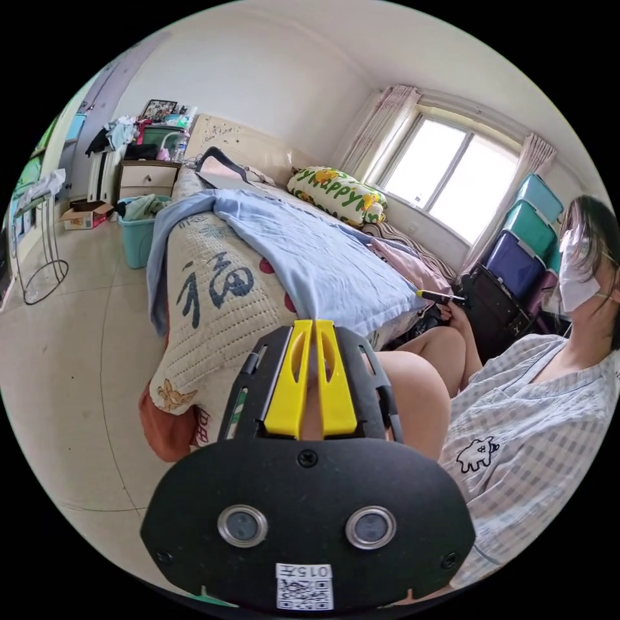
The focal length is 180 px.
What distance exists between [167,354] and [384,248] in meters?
0.967

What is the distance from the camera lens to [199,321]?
0.640ft

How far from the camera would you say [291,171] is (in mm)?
2166

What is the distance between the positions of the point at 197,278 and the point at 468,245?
2405 millimetres

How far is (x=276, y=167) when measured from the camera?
80.73 inches

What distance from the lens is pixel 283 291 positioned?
23.6cm

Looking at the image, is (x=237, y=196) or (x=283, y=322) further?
(x=237, y=196)

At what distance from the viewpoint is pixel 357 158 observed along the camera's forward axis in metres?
2.028

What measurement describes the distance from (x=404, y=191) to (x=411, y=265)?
2118 mm

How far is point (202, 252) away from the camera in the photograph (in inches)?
9.93

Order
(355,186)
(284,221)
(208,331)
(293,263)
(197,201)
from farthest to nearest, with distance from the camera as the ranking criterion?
(355,186) → (284,221) → (197,201) → (293,263) → (208,331)

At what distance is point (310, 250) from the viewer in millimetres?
385

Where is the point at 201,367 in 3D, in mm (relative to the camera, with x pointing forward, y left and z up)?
(189, 132, -62)

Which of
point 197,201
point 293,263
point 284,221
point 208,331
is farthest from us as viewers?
point 284,221

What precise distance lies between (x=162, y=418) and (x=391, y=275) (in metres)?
0.727

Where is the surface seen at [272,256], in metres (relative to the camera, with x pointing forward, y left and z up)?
(0.256, 0.058, 0.088)

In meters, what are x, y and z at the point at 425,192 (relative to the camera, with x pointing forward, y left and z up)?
(1.823, -1.539, 1.671)

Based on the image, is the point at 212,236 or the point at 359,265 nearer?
the point at 212,236

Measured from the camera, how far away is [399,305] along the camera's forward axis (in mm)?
439

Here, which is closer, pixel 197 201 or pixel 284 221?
pixel 197 201

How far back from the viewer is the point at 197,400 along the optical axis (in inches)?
8.45

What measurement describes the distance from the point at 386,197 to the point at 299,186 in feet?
3.762

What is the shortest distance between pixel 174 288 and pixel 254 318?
0.156 m
